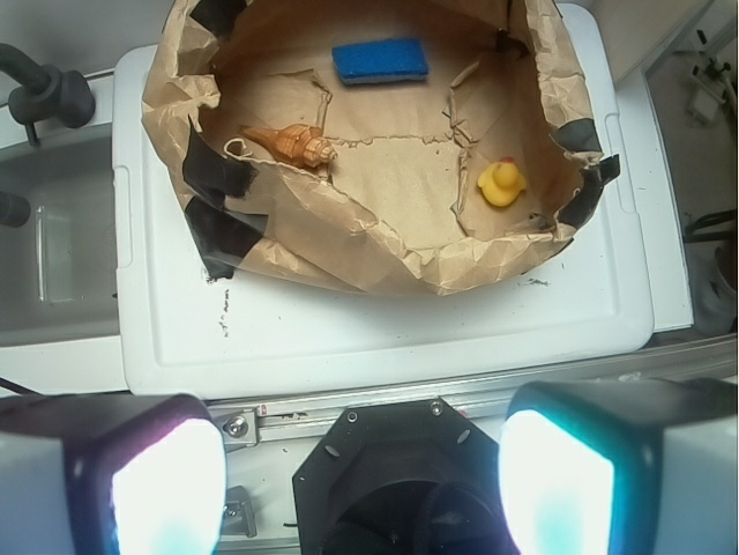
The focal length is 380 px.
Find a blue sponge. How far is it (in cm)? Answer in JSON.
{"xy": [381, 60], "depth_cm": 28.3}
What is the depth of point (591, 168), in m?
0.175
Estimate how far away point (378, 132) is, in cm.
29.8
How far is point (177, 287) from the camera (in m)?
0.291
